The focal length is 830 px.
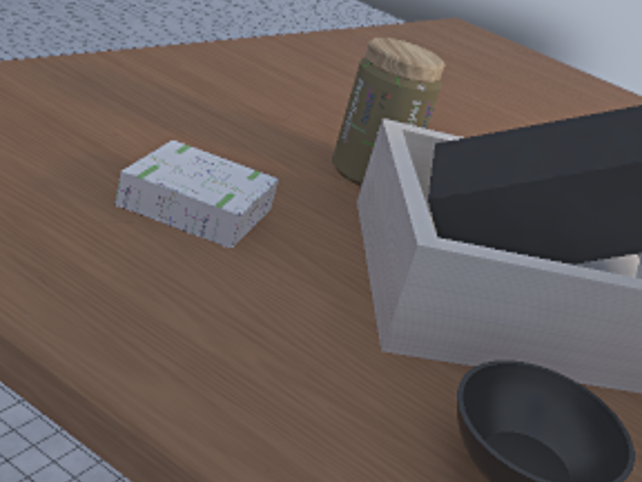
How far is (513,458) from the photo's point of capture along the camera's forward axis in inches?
17.54

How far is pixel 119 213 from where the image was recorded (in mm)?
576

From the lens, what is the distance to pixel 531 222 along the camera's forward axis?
54.4cm

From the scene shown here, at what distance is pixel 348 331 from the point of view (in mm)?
520

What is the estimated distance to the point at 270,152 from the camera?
725 mm

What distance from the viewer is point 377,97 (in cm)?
67.0

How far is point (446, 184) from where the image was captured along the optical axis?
559mm

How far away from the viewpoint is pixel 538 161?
0.548 meters

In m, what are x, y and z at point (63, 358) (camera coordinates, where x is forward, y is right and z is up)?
(0.442, -0.125, -0.056)

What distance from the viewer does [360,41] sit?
3.731ft
